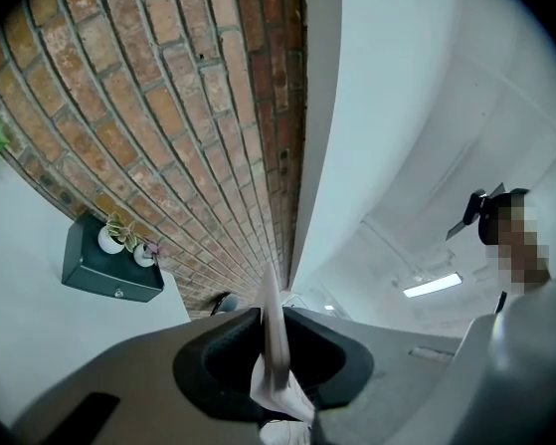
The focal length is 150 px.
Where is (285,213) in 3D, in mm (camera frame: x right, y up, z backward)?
(46, 52, -862)

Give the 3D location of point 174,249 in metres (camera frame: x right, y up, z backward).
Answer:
(-0.390, -0.099, -0.490)

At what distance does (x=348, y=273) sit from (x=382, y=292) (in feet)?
2.90

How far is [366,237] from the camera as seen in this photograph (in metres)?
2.62

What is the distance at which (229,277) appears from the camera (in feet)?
3.17

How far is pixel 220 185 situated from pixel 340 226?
1257mm

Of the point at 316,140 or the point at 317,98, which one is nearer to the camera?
the point at 317,98

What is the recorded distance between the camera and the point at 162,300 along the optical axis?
0.39 meters

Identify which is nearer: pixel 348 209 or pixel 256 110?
pixel 256 110

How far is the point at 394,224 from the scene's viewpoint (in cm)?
216.4

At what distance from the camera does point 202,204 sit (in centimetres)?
45.7

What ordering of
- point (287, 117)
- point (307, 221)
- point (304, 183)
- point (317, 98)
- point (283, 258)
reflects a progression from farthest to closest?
1. point (283, 258)
2. point (307, 221)
3. point (304, 183)
4. point (287, 117)
5. point (317, 98)

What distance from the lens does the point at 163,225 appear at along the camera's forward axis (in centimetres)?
40.0

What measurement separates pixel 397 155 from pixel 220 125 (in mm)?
1500

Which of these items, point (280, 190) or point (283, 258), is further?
point (283, 258)

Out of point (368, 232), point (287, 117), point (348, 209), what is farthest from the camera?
point (368, 232)

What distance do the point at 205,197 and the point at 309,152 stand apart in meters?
0.39

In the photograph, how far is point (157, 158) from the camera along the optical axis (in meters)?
0.28

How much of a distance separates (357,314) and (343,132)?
3.71 m

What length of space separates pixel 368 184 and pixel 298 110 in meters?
0.89

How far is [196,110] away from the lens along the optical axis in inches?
10.57

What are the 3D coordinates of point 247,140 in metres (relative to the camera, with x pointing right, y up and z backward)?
(-0.089, 0.243, -0.410)

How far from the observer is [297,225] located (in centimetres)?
94.7
